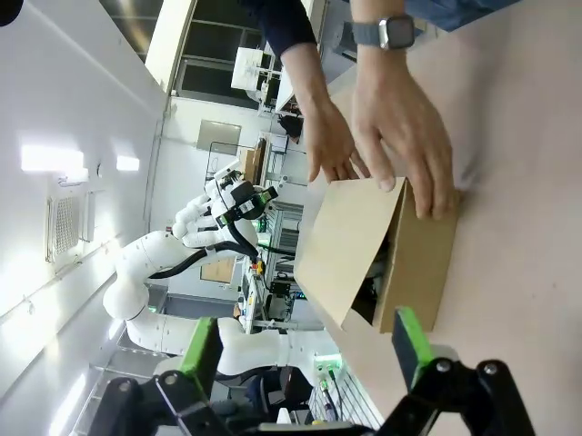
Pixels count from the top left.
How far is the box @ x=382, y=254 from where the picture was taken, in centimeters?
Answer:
The depth is 37.5 cm.
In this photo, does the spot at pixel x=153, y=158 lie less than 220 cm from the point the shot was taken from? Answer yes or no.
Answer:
No
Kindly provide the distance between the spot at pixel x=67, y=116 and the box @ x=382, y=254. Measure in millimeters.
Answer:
2892 mm or so.
